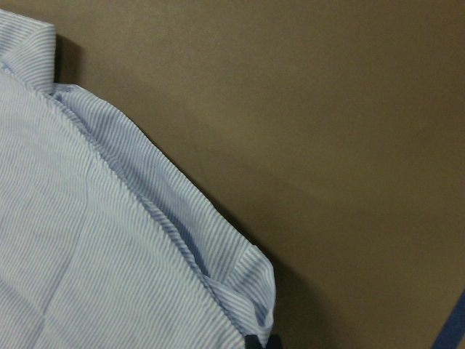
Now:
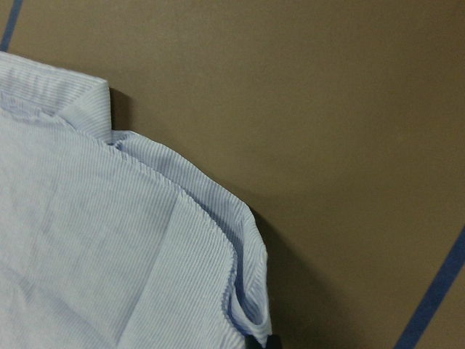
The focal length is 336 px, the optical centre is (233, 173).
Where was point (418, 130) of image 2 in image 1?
[440, 120]
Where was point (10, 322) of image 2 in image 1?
out of view
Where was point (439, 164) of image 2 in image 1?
out of view
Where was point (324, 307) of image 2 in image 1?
[330, 327]
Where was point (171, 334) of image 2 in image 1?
out of view
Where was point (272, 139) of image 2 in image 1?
[271, 130]
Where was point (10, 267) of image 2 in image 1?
out of view
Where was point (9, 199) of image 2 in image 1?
out of view
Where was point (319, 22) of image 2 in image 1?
out of view
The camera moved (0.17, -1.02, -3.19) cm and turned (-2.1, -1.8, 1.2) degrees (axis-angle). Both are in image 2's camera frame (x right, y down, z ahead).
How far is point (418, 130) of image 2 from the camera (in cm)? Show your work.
Same point in image 1: (440, 120)
Lens distortion: small
Corrected for the turn = (440, 120) rotated by (2.1, 1.8, -1.2) degrees = (455, 102)
Parallax in x = 455 - 418 = 37 px
Pixels from centre = 455 - 233 = 222 px
Depth = (focal length * move right - pixels from centre * move ahead) / parallax = (336 * 0.17 - 222 * (-3.19)) / 37 = (57.12 - (-708.18)) / 37 = 765.3 / 37 = 20.7 cm
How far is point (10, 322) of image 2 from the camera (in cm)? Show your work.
Same point in image 1: out of view, so can't triangulate
Depth ≈ 27.4 cm
